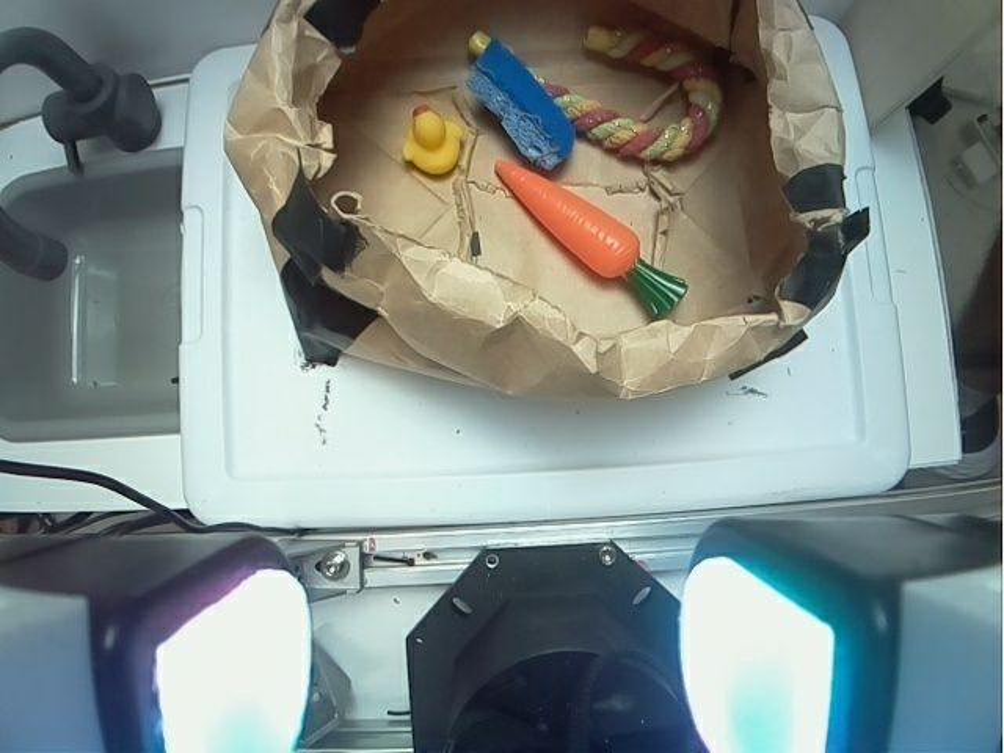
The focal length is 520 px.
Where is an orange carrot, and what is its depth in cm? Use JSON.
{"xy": [576, 228], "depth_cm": 27.8}
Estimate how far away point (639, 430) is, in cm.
28.4
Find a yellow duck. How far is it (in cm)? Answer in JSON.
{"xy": [430, 141], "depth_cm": 28.1}
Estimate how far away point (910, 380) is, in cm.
28.2
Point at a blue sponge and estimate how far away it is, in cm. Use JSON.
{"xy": [518, 102], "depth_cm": 27.2}
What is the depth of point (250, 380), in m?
0.29
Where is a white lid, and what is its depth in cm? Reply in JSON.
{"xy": [551, 440], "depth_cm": 28.5}
